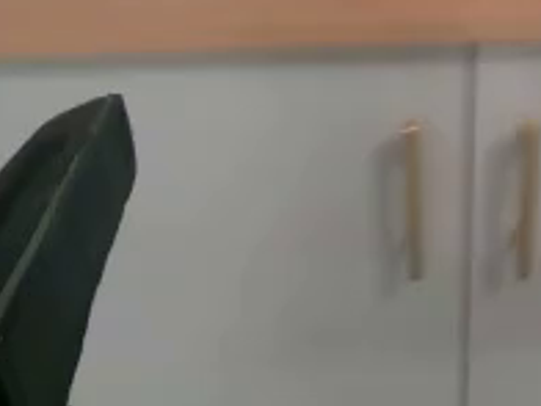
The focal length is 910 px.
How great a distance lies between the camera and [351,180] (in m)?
0.617

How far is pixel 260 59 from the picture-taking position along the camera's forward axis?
551 millimetres

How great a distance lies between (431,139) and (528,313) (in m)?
0.204

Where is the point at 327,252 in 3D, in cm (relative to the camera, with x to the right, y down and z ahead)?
(4.4, 3.6, 67.1)

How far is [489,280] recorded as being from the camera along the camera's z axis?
0.678 meters

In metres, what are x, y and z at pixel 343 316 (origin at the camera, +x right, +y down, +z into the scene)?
(0.060, 0.090, 0.725)

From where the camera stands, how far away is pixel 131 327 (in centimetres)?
75.7

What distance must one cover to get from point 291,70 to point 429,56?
0.279 ft

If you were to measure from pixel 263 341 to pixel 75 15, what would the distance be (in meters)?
0.326

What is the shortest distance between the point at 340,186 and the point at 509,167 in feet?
0.381

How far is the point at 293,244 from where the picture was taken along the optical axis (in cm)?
66.9

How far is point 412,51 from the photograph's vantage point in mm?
534

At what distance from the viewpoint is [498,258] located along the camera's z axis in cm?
66.0

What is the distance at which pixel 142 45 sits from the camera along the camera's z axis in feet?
1.761

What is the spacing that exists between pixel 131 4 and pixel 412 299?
12.38 inches

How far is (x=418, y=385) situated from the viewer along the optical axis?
787 millimetres

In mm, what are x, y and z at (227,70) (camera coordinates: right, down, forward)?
(-25, -82, 559)

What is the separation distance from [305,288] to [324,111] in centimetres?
18.0
